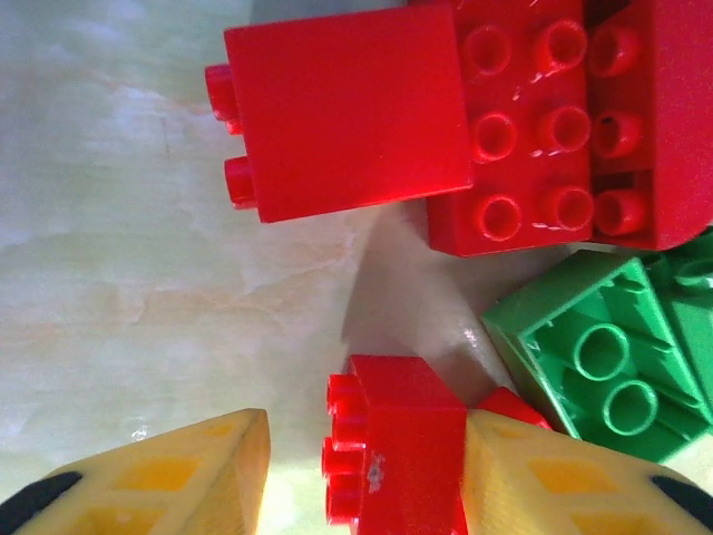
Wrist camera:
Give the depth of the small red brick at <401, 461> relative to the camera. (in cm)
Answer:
around 8.2 centimeters
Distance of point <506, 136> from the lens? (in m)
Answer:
around 0.086 meters
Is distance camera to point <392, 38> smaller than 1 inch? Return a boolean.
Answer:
false
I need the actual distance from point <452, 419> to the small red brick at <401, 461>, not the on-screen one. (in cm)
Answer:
around 1.2 centimeters
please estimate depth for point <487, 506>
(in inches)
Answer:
around 3.0 inches
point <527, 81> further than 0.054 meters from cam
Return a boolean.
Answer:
true
